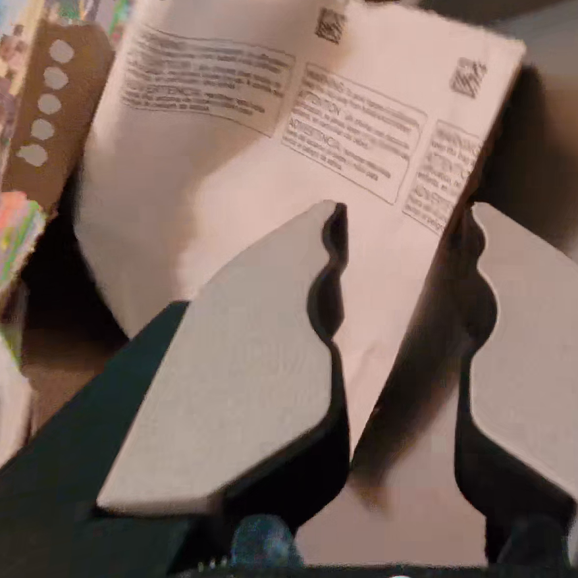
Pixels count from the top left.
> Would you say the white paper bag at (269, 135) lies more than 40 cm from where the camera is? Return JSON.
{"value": false}
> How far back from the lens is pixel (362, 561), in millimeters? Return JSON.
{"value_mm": 210}
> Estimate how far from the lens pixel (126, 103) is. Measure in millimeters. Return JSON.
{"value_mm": 225}
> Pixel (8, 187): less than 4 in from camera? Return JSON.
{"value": false}
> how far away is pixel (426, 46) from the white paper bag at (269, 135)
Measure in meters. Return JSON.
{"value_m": 0.070}
